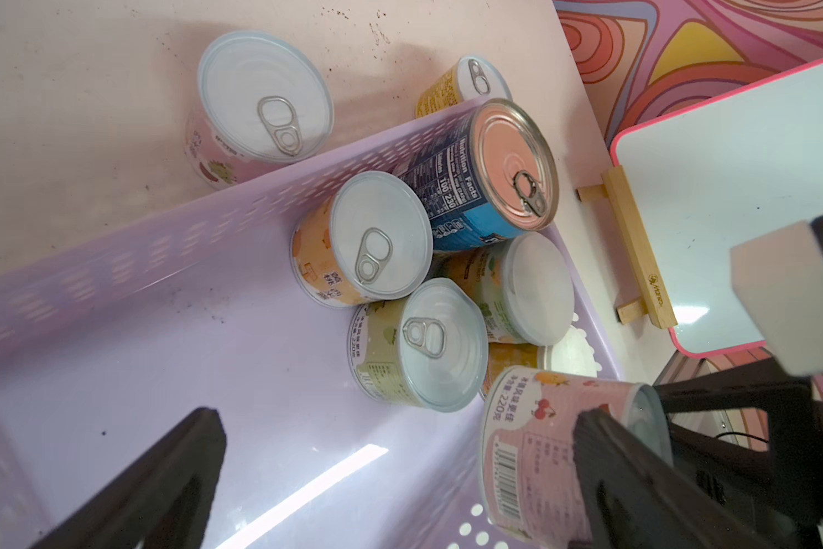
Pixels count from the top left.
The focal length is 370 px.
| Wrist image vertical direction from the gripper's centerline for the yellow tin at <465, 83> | up |
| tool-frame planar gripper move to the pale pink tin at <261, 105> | 0.074 m left, 0.049 m up |
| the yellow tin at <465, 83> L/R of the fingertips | right |
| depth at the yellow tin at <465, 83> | 0.319 m |
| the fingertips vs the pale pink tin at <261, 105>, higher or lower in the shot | lower |
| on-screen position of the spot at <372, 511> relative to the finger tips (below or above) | below |
